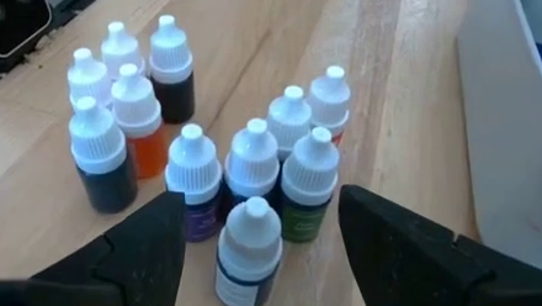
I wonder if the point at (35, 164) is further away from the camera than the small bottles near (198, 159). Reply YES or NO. YES
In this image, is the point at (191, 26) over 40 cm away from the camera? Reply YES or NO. NO
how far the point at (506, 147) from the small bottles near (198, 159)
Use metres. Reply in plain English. Measured point to point, the point at (506, 147) and the small bottles near (198, 159) are 0.107 m apart.
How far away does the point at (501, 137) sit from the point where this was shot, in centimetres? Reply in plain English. The camera sees the point at (501, 137) at a depth of 15.2 cm.
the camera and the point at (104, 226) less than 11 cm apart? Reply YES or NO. NO
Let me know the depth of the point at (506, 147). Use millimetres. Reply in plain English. The point at (506, 147) appears at a camera distance of 147 mm.
